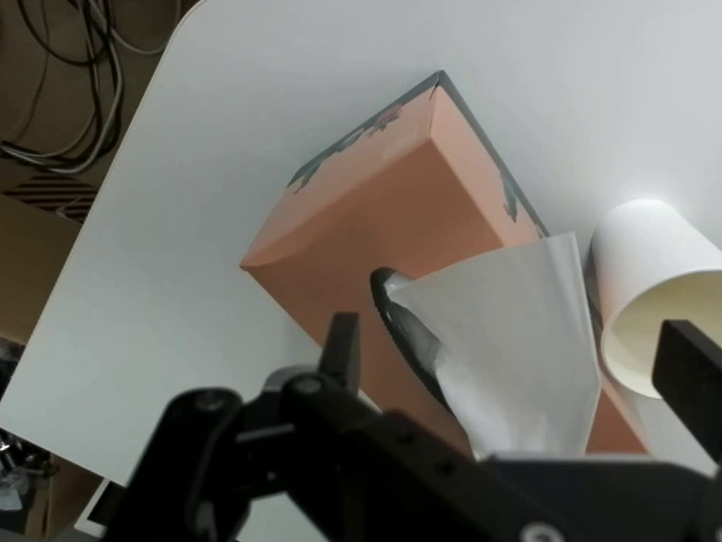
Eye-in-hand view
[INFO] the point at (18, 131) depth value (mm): 1239
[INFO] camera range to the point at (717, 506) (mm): 71
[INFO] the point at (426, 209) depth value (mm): 244
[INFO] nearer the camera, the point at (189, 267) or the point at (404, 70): point at (404, 70)
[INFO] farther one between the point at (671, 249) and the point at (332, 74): point at (332, 74)
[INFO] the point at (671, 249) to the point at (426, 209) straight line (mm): 142
